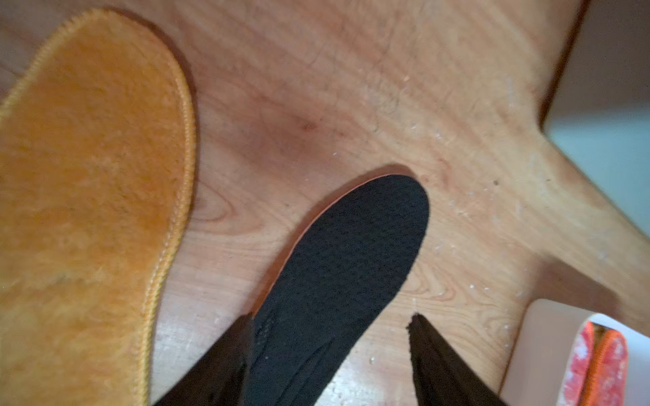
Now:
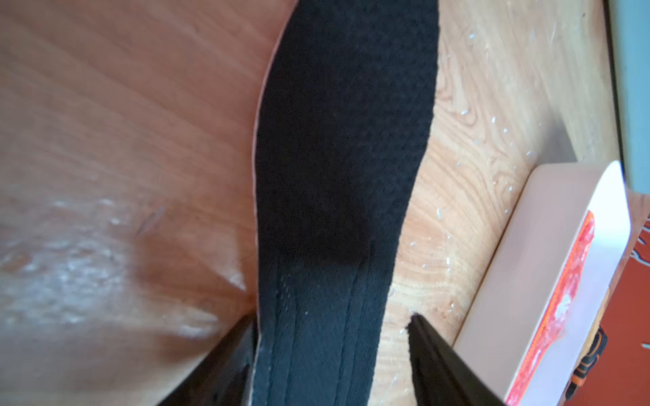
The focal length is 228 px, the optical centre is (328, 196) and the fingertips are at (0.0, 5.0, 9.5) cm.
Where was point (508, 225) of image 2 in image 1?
[512, 356]
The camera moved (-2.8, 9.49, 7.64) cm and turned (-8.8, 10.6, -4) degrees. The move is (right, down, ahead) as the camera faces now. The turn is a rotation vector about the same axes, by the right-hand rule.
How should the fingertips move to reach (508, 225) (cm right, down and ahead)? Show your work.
Same point in image 1: (512, 356)
Lens distortion: small, but non-square pixels can throw off triangulation
Depth ≈ 18.8 cm
Right of the camera = (x - centre x) × depth / focal length = (508 - 328) × 18.8 / 228 = 14.8 cm
Down from the camera = (y - centre y) × depth / focal length = (225 - 196) × 18.8 / 228 = 2.4 cm
From the fingertips = (right, down, depth) - fingertips = (14.8, 2.4, 18.8) - (0.0, 5.0, 9.5) = (14.8, -2.6, 9.3) cm
Between the fingers? no
